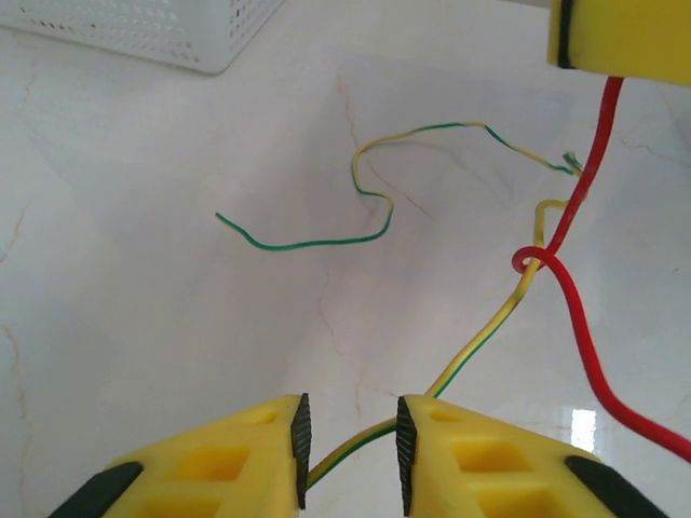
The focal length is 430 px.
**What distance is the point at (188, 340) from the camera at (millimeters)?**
Maybe 242 millimeters.

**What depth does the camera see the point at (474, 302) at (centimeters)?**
Approximately 25.7 centimeters.

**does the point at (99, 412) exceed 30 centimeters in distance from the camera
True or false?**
False.

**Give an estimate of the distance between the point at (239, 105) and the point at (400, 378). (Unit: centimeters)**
Best guess: 25.9 centimeters.

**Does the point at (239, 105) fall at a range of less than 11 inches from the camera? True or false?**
False.

